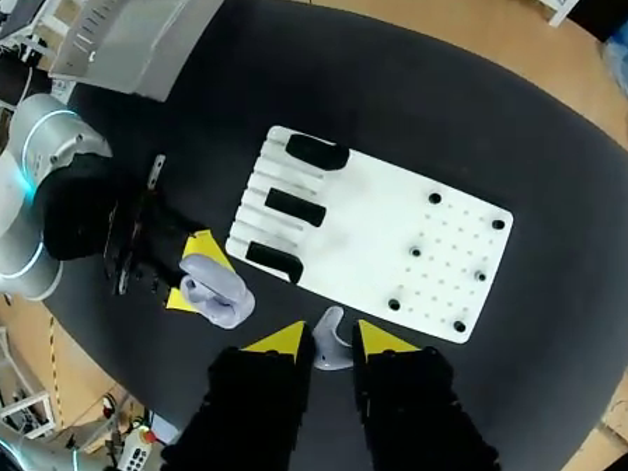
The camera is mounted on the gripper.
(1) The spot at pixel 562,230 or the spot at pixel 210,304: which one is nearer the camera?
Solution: spot at pixel 210,304
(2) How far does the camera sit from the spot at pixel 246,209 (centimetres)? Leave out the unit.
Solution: 32.9
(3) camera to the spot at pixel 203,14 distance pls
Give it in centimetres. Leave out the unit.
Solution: 32.5
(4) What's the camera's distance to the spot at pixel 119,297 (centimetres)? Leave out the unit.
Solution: 37.7
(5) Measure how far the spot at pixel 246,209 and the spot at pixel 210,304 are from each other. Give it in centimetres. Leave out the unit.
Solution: 16.5
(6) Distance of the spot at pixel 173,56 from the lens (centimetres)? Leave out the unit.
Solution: 32.3
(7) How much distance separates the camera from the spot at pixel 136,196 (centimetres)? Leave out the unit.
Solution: 20.2
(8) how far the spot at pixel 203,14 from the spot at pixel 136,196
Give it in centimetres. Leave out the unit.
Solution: 31.7
